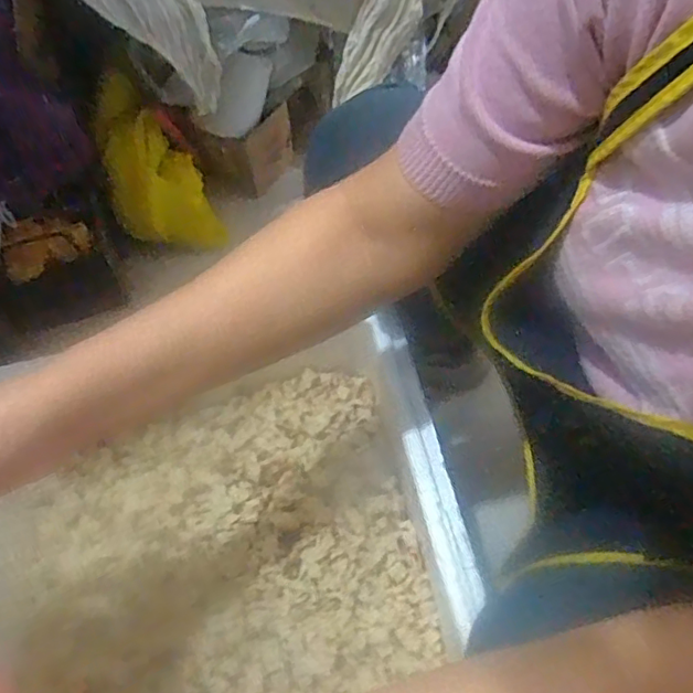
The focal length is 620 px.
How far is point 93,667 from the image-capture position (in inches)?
21.25

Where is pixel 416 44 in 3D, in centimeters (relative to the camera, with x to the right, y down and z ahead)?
(10.4, -44.7, 93.7)

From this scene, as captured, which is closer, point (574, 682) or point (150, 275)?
point (574, 682)

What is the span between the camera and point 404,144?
37.3cm

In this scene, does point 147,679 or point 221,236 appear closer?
point 147,679

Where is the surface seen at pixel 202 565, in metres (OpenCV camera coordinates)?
(-0.142, 0.216, 0.607)

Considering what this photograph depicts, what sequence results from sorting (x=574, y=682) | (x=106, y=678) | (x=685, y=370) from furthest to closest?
(x=106, y=678)
(x=685, y=370)
(x=574, y=682)

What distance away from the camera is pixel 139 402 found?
0.365 metres

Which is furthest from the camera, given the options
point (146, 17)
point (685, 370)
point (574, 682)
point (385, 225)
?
point (146, 17)

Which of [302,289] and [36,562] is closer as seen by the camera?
[302,289]

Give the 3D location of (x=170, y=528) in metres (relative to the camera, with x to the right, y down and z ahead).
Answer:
(-0.177, 0.183, 0.621)

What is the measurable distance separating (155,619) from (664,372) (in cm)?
49.2

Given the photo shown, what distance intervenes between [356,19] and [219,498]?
60.5 cm

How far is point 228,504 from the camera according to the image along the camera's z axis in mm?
637

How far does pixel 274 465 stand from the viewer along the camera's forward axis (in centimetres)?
64.9

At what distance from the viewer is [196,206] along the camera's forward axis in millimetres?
999

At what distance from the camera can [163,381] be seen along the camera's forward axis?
0.369 m

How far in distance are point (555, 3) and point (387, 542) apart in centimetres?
46.8

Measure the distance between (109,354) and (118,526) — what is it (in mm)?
324

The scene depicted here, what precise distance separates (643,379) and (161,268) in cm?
83.5

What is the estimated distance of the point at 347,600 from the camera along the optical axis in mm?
578

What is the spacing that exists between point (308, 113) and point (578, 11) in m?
0.807

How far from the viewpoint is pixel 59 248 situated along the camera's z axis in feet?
2.643
